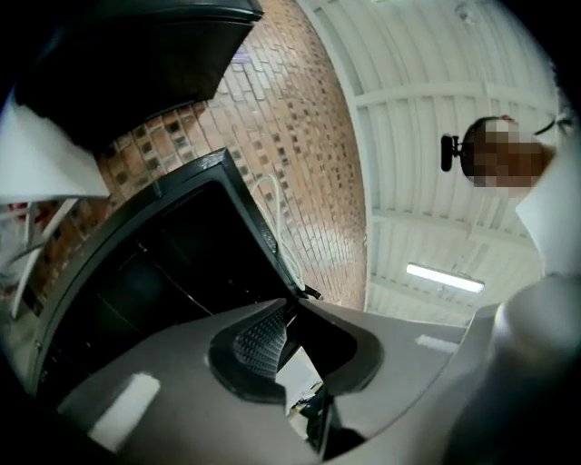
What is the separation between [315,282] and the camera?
3.649ft

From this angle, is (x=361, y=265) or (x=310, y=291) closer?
(x=310, y=291)

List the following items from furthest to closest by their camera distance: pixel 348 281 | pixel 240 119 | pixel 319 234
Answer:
1. pixel 348 281
2. pixel 319 234
3. pixel 240 119

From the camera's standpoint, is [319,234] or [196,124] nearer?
[196,124]

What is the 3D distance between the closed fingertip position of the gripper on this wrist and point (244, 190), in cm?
16.2

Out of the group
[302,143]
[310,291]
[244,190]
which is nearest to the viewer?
[244,190]

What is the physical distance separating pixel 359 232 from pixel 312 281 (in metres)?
0.911

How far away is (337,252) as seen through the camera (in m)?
1.264

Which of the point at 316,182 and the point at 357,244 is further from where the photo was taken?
the point at 357,244

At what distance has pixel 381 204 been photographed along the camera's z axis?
182.7 centimetres

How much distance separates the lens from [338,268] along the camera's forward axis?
4.442 feet

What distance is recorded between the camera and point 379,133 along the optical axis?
4.174 ft

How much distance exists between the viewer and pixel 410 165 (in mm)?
1235

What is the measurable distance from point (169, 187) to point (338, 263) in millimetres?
1413

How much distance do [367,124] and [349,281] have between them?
204.4 centimetres

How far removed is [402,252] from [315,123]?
7.963ft

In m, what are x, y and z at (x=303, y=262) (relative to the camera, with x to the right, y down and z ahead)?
(0.088, 0.222, 0.944)

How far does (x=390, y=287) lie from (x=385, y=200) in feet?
6.526

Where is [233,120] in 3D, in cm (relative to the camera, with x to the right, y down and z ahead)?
(-24.4, -47.0, 46.5)

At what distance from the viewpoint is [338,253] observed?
50.36 inches

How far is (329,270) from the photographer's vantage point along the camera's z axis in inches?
48.85

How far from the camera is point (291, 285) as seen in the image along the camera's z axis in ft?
0.884

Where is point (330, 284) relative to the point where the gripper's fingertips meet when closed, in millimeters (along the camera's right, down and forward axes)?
(403, 508, 1220)

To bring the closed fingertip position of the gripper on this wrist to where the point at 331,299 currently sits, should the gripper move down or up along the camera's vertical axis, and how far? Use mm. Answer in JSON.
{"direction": "down", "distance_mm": 740}

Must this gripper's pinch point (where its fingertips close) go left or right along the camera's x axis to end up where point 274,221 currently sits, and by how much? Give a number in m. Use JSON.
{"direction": "left", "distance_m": 0.095}

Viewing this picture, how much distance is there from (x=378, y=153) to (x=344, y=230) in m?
1.158

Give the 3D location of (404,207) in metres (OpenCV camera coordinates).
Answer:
(1.592, -0.323, 1.592)
